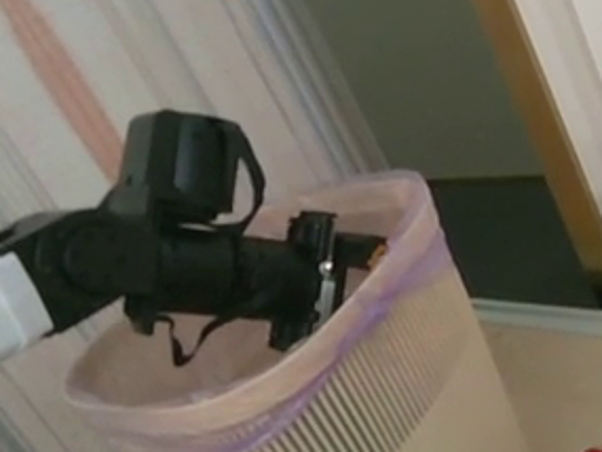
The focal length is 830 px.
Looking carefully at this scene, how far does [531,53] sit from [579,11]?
0.078 metres

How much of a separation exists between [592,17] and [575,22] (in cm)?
2.2

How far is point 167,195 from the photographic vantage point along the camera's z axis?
20.15 inches

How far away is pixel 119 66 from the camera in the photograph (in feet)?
2.785

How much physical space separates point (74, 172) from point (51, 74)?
0.093 m

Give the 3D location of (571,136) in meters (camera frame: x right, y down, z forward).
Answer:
(0.284, -0.095, 0.845)

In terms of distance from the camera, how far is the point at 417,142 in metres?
3.334

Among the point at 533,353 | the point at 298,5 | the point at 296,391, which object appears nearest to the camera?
the point at 296,391

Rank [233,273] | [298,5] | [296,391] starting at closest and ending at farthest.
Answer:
1. [296,391]
2. [233,273]
3. [298,5]

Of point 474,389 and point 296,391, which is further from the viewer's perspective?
point 474,389

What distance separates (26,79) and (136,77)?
0.105m

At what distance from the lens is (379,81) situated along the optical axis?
3.248m

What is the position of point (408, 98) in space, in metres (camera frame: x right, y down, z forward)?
(0.419, -0.492, 3.179)

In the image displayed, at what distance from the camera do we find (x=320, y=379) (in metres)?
0.474

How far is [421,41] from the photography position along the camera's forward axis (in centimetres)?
291.2

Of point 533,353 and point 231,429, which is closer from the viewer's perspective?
point 231,429

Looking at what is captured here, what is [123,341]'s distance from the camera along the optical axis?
2.191ft

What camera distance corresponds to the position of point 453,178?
3416 mm

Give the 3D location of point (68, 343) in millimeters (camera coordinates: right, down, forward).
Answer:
(-216, 110, 825)

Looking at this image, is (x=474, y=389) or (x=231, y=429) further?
(x=474, y=389)

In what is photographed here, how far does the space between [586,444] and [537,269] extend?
1.853 metres

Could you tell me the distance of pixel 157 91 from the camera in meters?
0.870

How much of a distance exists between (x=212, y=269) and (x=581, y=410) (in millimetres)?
412
